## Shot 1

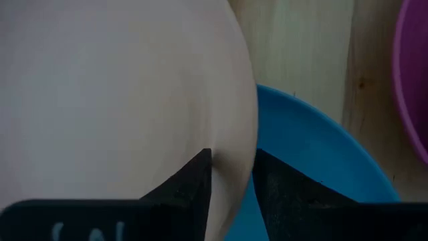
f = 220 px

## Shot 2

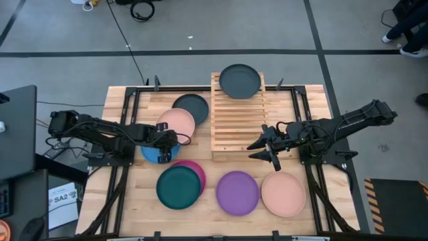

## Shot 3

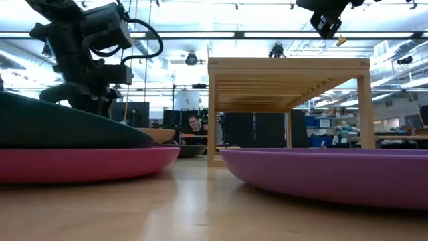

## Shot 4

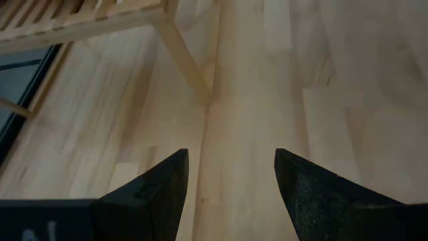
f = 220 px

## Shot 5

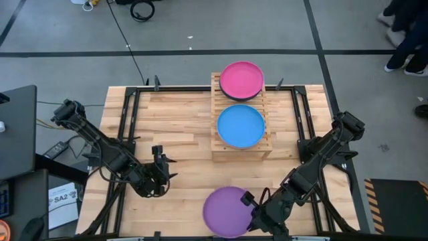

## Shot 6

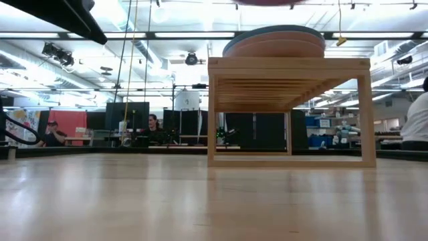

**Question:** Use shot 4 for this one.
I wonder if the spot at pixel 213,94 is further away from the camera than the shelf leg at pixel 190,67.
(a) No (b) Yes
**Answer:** b

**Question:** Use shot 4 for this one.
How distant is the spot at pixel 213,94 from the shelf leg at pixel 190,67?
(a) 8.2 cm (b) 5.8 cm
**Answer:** a

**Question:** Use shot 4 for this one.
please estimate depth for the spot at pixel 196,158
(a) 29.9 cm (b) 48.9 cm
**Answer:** a

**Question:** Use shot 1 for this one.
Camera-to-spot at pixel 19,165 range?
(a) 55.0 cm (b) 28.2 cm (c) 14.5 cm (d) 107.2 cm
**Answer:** c

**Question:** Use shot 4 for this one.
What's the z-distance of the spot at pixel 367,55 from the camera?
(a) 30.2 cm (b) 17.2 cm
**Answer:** a

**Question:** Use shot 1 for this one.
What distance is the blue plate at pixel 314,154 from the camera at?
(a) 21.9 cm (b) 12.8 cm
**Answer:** b

